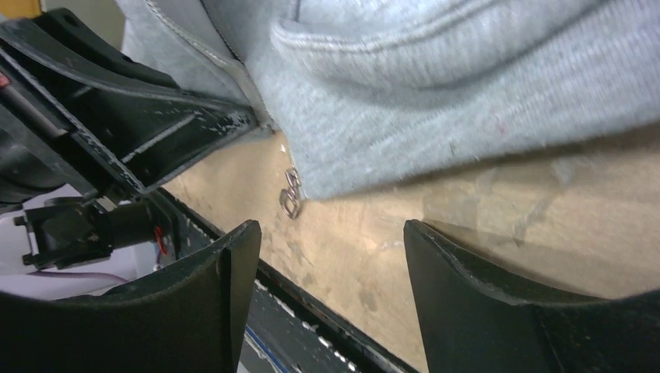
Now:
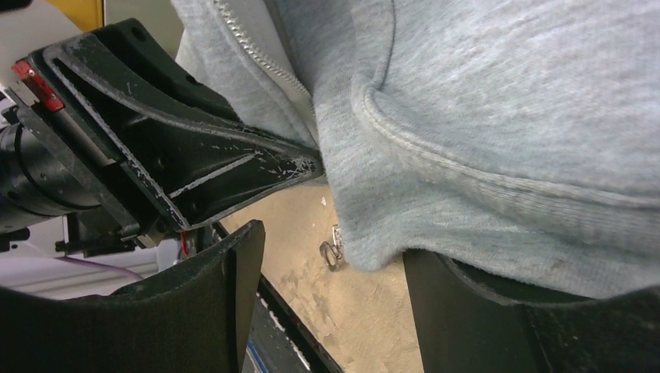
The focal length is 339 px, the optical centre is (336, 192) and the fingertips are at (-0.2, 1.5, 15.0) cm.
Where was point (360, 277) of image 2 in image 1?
[324, 206]
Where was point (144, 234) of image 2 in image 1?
[103, 196]
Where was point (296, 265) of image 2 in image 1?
[267, 221]
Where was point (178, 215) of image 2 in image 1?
[133, 179]
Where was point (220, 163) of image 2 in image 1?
[164, 126]
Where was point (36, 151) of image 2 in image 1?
out of view
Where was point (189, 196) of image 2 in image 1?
[141, 162]
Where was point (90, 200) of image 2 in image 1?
[49, 180]
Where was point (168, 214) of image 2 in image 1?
[123, 179]
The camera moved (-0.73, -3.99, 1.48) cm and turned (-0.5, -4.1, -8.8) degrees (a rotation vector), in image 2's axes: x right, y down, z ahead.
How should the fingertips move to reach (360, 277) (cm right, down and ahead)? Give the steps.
In image 1: (324, 206)
Lens distortion: small
Corrected for the turn = (324, 206) rotated by (0.5, 4.1, 8.8) degrees = (346, 203)
Parallax in y = 203 - 277 = -74 px
Pixels from centre = 203 - 192 = 11 px
Depth = (focal length × move down - pixels from centre × move ahead) / parallax = (339 × (-3.99) - 11 × 1.48) / (-74) = (-1352.61 - 16.28) / (-74) = -1368.89 / (-74) = 18.5 cm
Right of the camera = (x - centre x) × depth / focal length = (360 - 336) × 18.5 / 339 = 1.3 cm
Down from the camera = (y - centre y) × depth / focal length = (277 - 192) × 18.5 / 339 = 4.6 cm
From the fingertips = (right, down, depth) - fingertips = (1.3, 4.6, 18.5) - (-0.2, 1.5, 15.0) = (1.5, 3.1, 3.5) cm
Between the fingers? no
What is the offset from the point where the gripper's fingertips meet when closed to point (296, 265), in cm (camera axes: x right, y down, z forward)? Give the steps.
In image 1: (267, 221)
Lens distortion: small
Corrected for the turn = (267, 221) rotated by (0.5, 4.1, 8.8) degrees = (289, 209)
Parallax in y = 209 - 265 = -56 px
Pixels from centre = 209 - 192 = 17 px
Depth = (focal length × move down - pixels from centre × move ahead) / parallax = (339 × (-3.99) - 17 × 1.48) / (-56) = (-1352.61 - 25.16) / (-56) = -1377.77 / (-56) = 24.6 cm
Right of the camera = (x - centre x) × depth / focal length = (296 - 336) × 24.6 / 339 = -2.9 cm
Down from the camera = (y - centre y) × depth / focal length = (265 - 192) × 24.6 / 339 = 5.3 cm
From the fingertips = (right, down, depth) - fingertips = (-2.9, 5.3, 24.6) - (-0.2, 1.5, 15.0) = (-2.7, 3.8, 9.6) cm
Between the fingers? no
